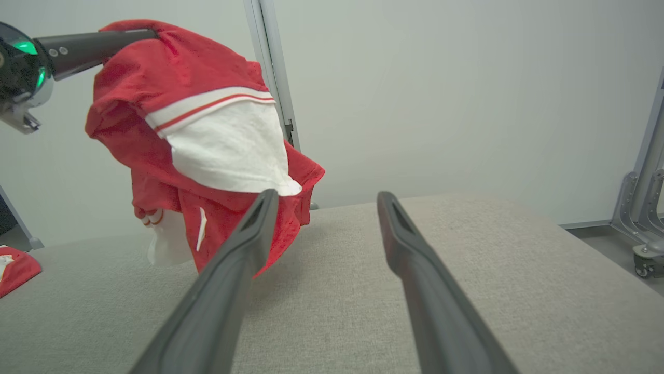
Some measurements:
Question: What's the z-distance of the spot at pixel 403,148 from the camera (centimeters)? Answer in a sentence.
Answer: The spot at pixel 403,148 has a depth from the camera of 71.0 cm.

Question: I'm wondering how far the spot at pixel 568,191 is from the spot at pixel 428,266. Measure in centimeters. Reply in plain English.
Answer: Straight-line distance, the spot at pixel 428,266 to the spot at pixel 568,191: 96.2 cm.

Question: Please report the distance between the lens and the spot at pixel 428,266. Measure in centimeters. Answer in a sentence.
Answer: Measured from the camera, the spot at pixel 428,266 is 7.1 cm away.

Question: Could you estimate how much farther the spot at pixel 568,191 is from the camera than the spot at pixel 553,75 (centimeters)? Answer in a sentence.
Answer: Depth-wise, the spot at pixel 568,191 exceeds the spot at pixel 553,75 by 12.1 cm.

